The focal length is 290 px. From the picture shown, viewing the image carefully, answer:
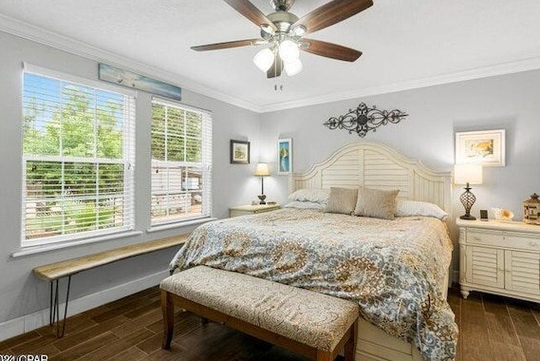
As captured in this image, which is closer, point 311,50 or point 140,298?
point 311,50

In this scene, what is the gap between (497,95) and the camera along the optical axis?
10.2ft

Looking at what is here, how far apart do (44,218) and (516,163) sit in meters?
4.77

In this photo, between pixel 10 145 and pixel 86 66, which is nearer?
pixel 10 145

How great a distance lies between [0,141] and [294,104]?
11.7 ft

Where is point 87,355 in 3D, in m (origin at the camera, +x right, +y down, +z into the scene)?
(-1.30, 1.26, 2.13)

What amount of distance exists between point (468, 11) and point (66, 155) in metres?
3.60

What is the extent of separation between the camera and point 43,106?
8.55 feet

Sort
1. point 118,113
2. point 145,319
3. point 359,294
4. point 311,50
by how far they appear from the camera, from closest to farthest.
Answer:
1. point 359,294
2. point 311,50
3. point 145,319
4. point 118,113

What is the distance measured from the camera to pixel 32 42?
2.50 meters

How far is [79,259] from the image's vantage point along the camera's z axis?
2.73 metres

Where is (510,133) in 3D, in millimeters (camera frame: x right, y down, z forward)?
(2679, -525, 3062)

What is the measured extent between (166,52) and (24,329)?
2.73 metres

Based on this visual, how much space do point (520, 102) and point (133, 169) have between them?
171 inches

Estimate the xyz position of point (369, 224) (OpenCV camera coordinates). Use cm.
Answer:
(99, 43, 278)

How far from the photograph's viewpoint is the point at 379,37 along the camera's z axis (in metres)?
2.47

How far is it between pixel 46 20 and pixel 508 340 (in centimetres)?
444

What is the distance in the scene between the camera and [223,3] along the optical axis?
203 centimetres

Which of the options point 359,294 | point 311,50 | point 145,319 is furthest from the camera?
point 145,319

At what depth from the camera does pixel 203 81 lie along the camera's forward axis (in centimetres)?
375

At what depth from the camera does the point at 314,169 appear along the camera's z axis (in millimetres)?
4386

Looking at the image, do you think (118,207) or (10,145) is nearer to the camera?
(10,145)

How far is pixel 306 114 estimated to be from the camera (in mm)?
4584
